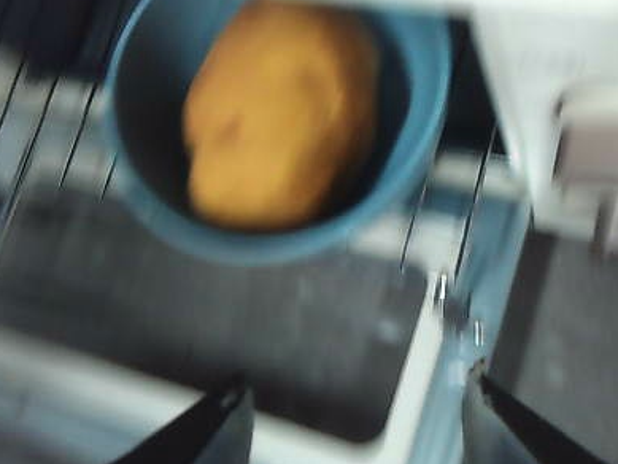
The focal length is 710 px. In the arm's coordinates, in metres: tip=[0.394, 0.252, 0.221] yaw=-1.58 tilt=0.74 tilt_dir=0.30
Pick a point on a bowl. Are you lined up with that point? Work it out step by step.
Bowl: at (172, 30)
Going straight down, the gripper lands at: (474, 452)
Gap right in the image: about -0.091 m
Gap up in the image: about 0.144 m
Image right, in the arm's axes = (cos(yaw), sin(yaw)) = (cos(-1.58), sin(-1.58)) = (-0.009, -1.000)
Image up, in the arm's axes = (-sin(yaw), cos(yaw)) = (1.000, -0.009)
Move = gap right * image right + gap up * image up = -0.091 * (-0.009, -1.000) + 0.144 * (1.000, -0.009) = (0.145, 0.090) m
Target = tip + move = (0.394, 0.252) + (0.145, 0.090) = (0.539, 0.342) m
Length of the move = sqrt(0.145^2 + 0.090^2) = 0.171 m
Lined up (within 0.02 m)? 0.171 >= 0.02, so no
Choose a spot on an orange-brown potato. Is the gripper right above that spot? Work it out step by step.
Orange-brown potato: at (280, 96)
Going straight down, the gripper lands at: (474, 452)
Gap right in the image: about -0.041 m
Gap up in the image: about 0.100 m
Image right, in the arm's axes = (cos(yaw), sin(yaw)) = (cos(-1.58), sin(-1.58)) = (-0.009, -1.000)
Image up, in the arm's axes = (-sin(yaw), cos(yaw)) = (1.000, -0.009)
Move = gap right * image right + gap up * image up = -0.041 * (-0.009, -1.000) + 0.100 * (1.000, -0.009) = (0.100, 0.040) m
Target = tip + move = (0.394, 0.252) + (0.100, 0.040) = (0.494, 0.292) m
Length of the move = sqrt(0.100^2 + 0.040^2) = 0.108 m
Lined up (within 0.02 m)? 0.108 >= 0.02, so no
